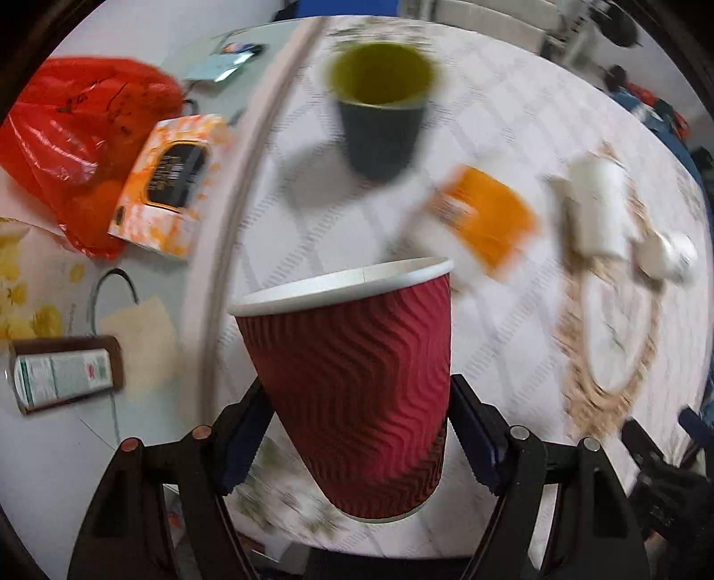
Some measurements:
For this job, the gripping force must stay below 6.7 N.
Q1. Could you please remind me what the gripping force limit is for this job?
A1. 6.7 N

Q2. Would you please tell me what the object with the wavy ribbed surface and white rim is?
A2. It is a dark red paper cup.

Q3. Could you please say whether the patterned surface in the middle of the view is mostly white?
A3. Yes, it is mostly white.

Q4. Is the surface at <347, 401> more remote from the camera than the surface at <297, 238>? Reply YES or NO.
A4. NO

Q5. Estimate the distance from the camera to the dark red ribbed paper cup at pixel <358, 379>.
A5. 6.8 centimeters.

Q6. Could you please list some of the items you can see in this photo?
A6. Two cups, a plastic bag, a brown bottle, orange-and-white packs

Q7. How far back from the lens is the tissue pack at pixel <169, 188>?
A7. I'd estimate 18.8 centimeters.

